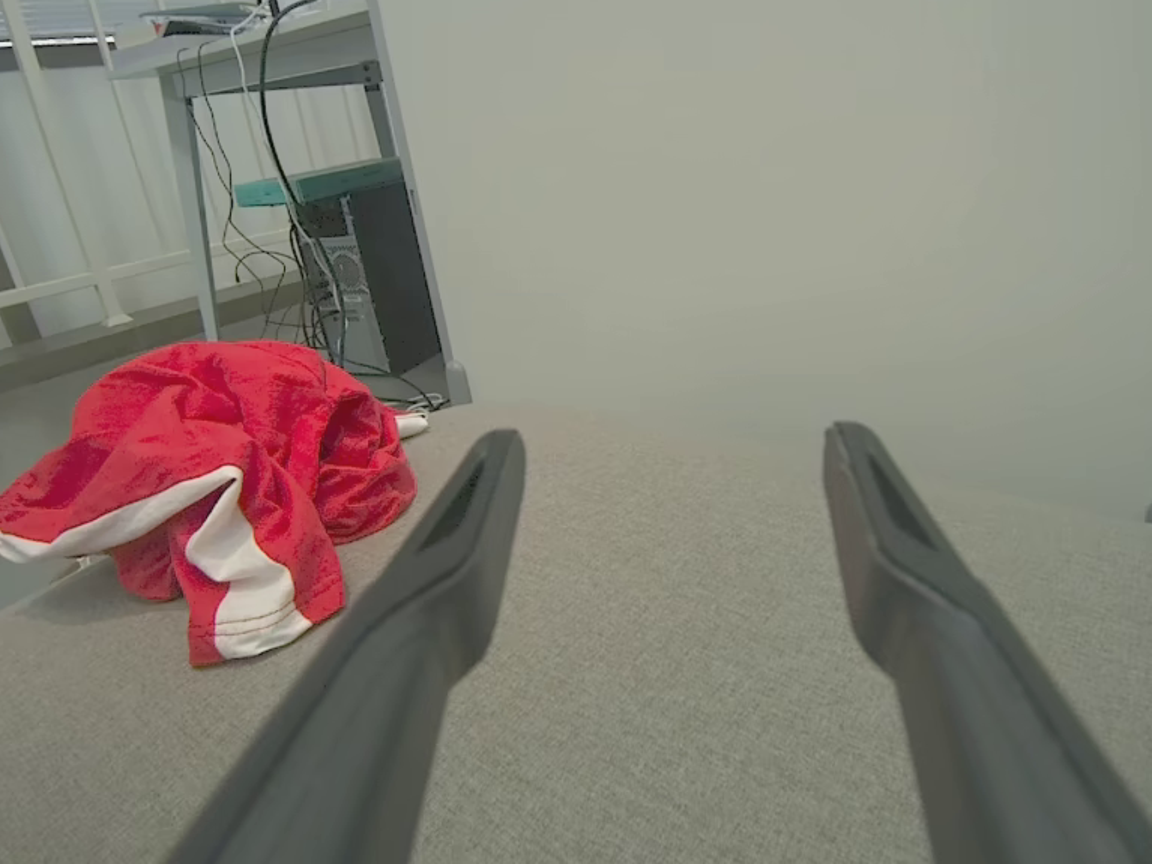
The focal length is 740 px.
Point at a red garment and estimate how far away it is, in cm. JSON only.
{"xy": [226, 468], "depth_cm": 35.9}
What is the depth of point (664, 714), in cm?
27.9
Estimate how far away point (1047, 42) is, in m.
0.56
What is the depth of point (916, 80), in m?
0.62
